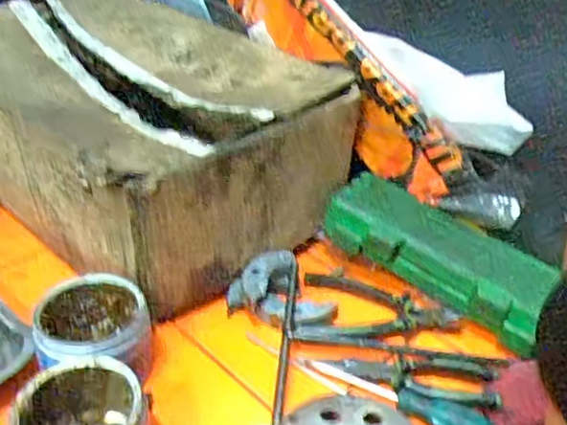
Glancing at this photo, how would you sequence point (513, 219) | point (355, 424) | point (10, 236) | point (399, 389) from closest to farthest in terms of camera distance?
point (355, 424) < point (399, 389) < point (513, 219) < point (10, 236)

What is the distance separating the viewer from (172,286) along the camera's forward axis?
2.107ft

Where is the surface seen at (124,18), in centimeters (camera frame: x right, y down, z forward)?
(-24.9, -30.4, 94.8)

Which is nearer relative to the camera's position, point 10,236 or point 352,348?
point 352,348

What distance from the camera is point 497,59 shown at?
0.51 meters

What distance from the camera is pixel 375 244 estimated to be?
669mm

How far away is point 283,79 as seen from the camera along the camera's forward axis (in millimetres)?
787

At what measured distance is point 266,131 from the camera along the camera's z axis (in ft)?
2.26

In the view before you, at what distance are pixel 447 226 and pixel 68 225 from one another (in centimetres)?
42.4

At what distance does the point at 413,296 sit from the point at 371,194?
13.2cm

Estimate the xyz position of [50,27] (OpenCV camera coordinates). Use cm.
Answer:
(-34.2, -27.1, 88.5)

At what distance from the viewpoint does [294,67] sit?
78.6 cm

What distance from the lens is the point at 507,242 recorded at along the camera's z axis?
68.5cm

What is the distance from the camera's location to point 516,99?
560 millimetres

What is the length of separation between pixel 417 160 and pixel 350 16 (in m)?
0.20

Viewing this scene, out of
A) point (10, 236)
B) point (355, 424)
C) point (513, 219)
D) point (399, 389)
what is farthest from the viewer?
point (10, 236)

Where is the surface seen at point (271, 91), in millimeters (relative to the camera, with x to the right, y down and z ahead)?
(-16, -160, 796)

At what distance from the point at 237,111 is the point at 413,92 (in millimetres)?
206

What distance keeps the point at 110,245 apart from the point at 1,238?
0.714ft

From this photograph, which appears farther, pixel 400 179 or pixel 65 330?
pixel 400 179

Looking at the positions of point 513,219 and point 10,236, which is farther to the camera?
point 10,236

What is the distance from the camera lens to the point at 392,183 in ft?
2.48

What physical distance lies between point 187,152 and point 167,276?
0.477 ft
